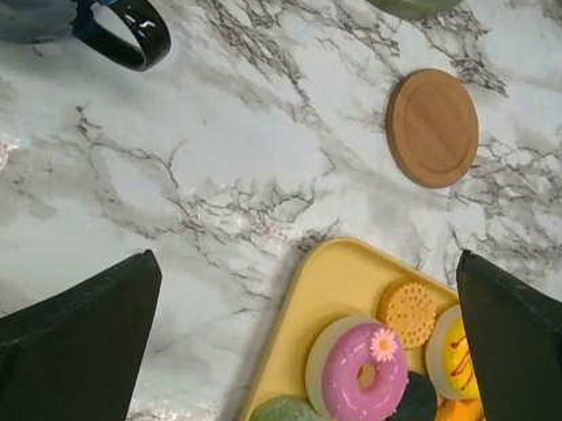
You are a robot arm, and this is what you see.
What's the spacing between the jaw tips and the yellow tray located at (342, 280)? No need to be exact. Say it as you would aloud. twenty-one centimetres
